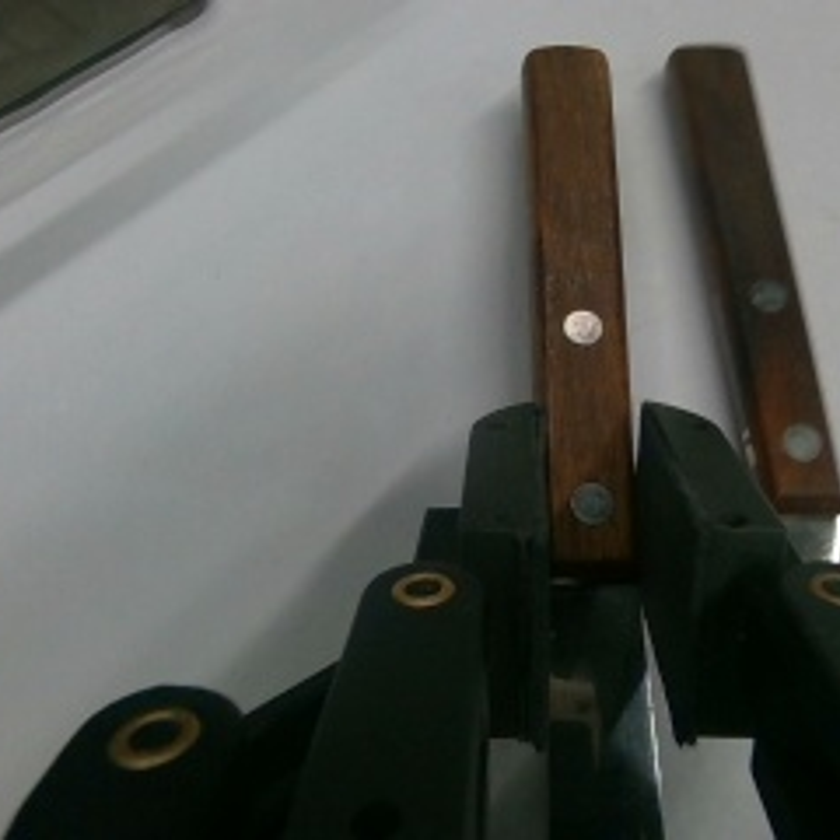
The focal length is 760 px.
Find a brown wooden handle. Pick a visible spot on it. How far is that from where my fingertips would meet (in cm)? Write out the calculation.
Where the fingertips would meet: at (590, 463), depth ≈ 11.2 cm
Brown wooden handle: at (754, 288), depth ≈ 12.7 cm
Forward = object depth - fingertip depth = 12.7 - 11.2 = 1.5 cm
Right of the fingertips ≈ 2.9 cm
Down from the fingertips ≈ -2.8 cm
Distance = √(forward² + right² + down²) = √(1.5² + 2.9² + (-2.8)²) = 4.3 cm
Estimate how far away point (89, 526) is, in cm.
10.9
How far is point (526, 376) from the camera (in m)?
0.13
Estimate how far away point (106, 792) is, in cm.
5.1
